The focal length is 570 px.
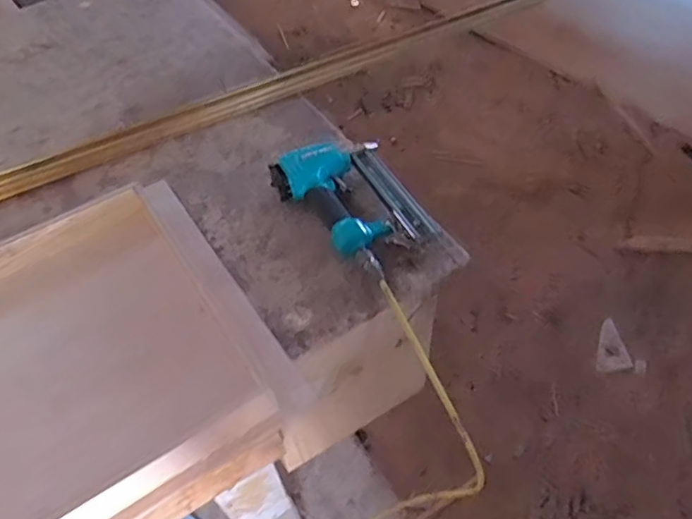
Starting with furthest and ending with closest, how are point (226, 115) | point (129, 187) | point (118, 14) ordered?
point (118, 14) → point (226, 115) → point (129, 187)

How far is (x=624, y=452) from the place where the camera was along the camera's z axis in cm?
143.3

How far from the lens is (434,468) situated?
4.439 ft

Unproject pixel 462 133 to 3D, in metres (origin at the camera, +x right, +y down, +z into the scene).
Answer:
(0.442, -0.479, 2.147)

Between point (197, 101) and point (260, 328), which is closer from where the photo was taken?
point (260, 328)

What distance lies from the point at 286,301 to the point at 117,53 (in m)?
0.694

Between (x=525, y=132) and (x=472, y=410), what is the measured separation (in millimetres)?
1081

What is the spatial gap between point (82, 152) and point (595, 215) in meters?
1.665

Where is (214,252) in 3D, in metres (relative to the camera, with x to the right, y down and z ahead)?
(-0.183, -0.010, 0.784)

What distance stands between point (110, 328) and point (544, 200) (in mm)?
1507

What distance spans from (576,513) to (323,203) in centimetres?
102.5

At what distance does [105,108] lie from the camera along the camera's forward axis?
1003 millimetres

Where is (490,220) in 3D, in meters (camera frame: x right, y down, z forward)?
(0.469, -0.127, 1.831)

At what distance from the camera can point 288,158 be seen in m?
0.811

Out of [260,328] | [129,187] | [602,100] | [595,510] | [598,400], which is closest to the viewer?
[260,328]

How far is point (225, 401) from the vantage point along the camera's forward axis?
615 millimetres

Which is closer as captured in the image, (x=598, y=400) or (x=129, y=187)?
(x=129, y=187)

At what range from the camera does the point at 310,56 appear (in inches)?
89.39

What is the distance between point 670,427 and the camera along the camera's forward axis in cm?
146.0

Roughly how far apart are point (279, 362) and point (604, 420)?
3.750 ft

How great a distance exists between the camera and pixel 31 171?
0.915m

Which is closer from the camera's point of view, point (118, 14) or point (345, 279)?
point (345, 279)

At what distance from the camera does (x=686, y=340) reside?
1.499 metres
